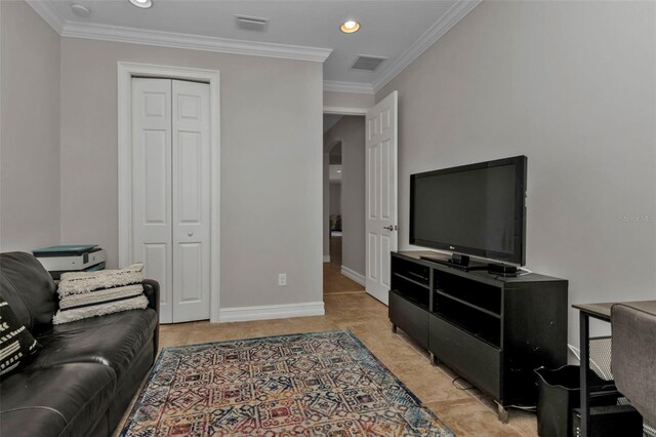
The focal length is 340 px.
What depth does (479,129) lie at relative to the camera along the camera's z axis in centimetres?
257

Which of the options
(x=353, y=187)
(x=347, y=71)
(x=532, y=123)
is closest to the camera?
(x=532, y=123)

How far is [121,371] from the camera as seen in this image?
60.6 inches

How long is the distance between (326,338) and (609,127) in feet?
7.75

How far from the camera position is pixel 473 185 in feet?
7.18

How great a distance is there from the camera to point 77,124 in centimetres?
304

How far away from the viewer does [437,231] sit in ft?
8.45

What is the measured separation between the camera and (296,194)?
3539 millimetres

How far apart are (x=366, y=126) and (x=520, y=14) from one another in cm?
215

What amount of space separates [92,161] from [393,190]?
288 centimetres

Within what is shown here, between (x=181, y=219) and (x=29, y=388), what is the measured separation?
222 centimetres

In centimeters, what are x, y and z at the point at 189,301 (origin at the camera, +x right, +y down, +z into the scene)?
(-137, 82, 334)

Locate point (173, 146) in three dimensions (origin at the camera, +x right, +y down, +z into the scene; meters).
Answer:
(-1.49, -0.70, 3.26)

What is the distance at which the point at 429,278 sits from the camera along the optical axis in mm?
2434

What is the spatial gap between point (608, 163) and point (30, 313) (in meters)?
3.03

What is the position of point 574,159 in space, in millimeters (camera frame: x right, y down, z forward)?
(1336, -319, 1834)

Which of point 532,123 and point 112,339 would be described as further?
point 532,123

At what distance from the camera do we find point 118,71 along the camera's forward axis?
3.10 m

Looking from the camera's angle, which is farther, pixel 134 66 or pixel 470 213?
pixel 134 66

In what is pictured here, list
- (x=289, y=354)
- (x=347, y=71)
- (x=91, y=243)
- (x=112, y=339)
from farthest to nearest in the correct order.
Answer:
(x=347, y=71) → (x=91, y=243) → (x=289, y=354) → (x=112, y=339)

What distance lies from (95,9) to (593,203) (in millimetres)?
3789

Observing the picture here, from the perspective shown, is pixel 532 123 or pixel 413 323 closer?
pixel 532 123

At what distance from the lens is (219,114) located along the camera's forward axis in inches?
130
